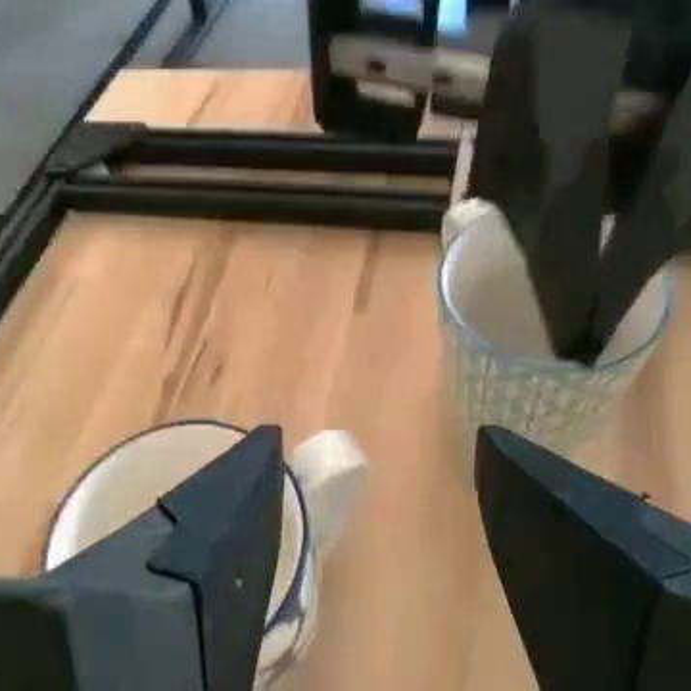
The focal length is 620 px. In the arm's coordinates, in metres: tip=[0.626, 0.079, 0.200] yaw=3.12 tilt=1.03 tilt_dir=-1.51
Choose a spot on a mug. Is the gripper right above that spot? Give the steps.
Mug: pixel (167, 452)
Spot straight below the gripper: (419, 679)
Offset right in the image ≈ -0.086 m
Offset up in the image ≈ 0.063 m
Image right, in the arm's axes = (cos(yaw), sin(yaw)) = (cos(3.12), sin(3.12)) = (-1.000, 0.022)
Image up, in the arm's axes = (-sin(yaw), cos(yaw)) = (-0.022, -1.000)
Move = offset right × image right + offset up × image up = -0.086 × (-1.000, 0.022) + 0.063 × (-0.022, -1.000) = (0.085, -0.065) m
New position = tip + move = (0.626, 0.079) + (0.085, -0.065) = (0.711, 0.014) m
Length of the move = √(0.085² + (-0.065)²) = 0.107 m
Lined up (within 0.02 m)? 0.107 ≥ 0.02, so no
